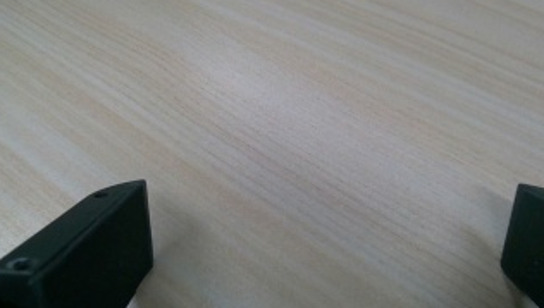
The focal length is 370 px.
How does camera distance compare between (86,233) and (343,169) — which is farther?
(343,169)

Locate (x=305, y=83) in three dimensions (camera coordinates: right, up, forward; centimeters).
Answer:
(1.1, 2.3, 12.6)

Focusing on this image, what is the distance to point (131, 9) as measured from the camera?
145mm

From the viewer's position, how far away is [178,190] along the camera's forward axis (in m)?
0.108

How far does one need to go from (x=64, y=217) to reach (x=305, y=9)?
0.112 metres

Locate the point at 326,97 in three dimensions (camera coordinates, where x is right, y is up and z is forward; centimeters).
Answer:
(1.8, 1.8, 12.2)

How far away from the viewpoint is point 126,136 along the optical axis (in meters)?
0.117

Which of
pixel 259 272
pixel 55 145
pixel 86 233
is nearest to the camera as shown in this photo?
pixel 86 233

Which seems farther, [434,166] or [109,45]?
[109,45]

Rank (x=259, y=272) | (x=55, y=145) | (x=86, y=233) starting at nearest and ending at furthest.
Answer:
(x=86, y=233), (x=259, y=272), (x=55, y=145)

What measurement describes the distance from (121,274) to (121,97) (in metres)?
0.070

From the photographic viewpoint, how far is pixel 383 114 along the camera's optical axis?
0.389ft

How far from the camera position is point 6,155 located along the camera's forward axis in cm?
11.5

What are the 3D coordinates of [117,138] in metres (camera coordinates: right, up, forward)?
(-0.047, 0.005, 0.117)

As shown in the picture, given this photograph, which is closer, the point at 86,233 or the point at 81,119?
the point at 86,233

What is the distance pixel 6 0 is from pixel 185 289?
0.441 ft

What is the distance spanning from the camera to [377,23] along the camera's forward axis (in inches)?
5.45

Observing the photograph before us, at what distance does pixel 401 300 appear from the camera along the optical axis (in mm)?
91

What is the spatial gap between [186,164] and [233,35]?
5.4cm

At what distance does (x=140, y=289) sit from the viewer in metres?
0.095

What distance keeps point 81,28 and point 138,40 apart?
23 mm

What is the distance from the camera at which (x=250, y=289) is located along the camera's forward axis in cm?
9.4

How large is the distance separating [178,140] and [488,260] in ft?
0.309
